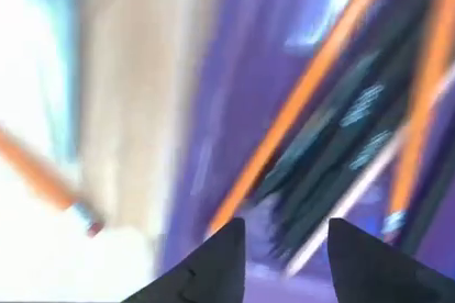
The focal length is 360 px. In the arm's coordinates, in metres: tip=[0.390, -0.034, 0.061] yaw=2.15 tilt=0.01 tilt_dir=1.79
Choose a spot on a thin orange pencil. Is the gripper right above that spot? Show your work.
Thin orange pencil: at (35, 172)
Spot straight below the gripper: (273, 161)
Offset right in the picture: about -0.116 m
Offset up in the picture: about -0.007 m
Picture right, in the arm's axes = (cos(yaw), sin(yaw)) = (cos(2.15), sin(2.15)) = (-0.547, 0.837)
Picture up, in the arm's axes = (-sin(yaw), cos(yaw)) = (-0.837, -0.547)
Move = offset right * picture right + offset up * picture up = -0.116 * (-0.547, 0.837) + (-0.007) * (-0.837, -0.547) = (0.069, -0.093) m
New position = tip + move = (0.390, -0.034) + (0.069, -0.093) = (0.459, -0.127) m
Length of the move = sqrt(0.069^2 + (-0.093)^2) = 0.116 m
Lined up (within 0.02 m)? 0.116 >= 0.02, so no
